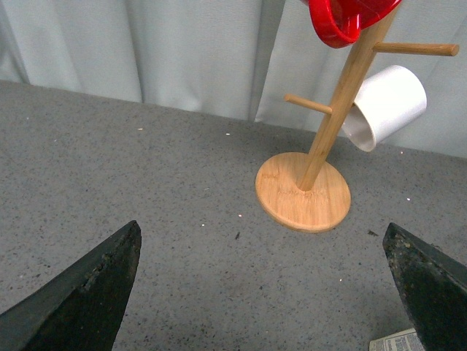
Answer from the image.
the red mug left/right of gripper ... Right.
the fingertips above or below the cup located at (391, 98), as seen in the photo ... Below.
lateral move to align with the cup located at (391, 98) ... Right: 0.145 meters.
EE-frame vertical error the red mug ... Up: 0.063 meters.
